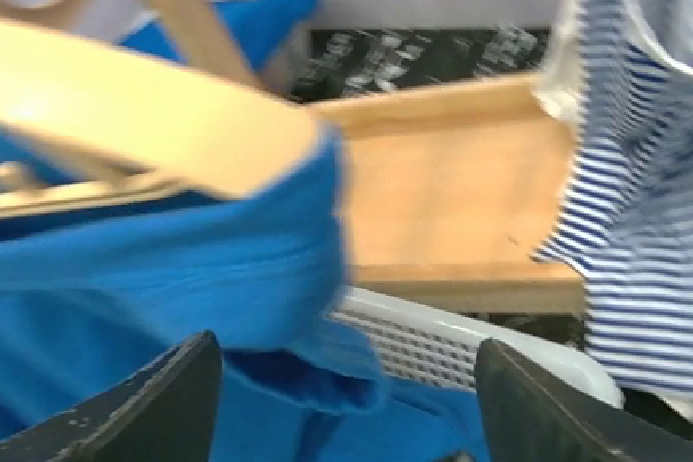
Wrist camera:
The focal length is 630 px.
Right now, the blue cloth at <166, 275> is 5.0 cm from the gripper tips.
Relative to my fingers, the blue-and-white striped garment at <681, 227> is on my right.
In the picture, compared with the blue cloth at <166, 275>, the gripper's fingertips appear lower.
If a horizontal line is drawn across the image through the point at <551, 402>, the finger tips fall above it.
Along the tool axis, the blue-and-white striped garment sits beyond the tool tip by 20.6 cm.
